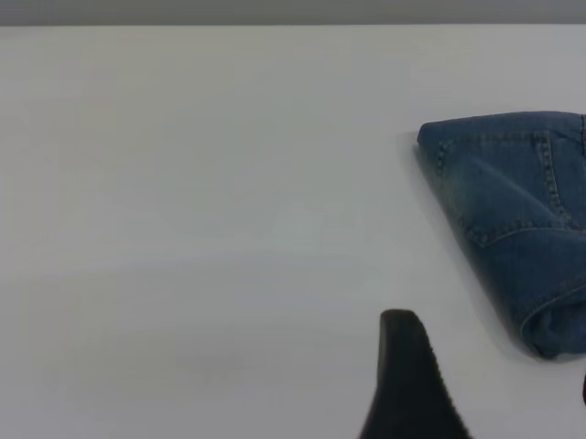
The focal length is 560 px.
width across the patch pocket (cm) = 11.0
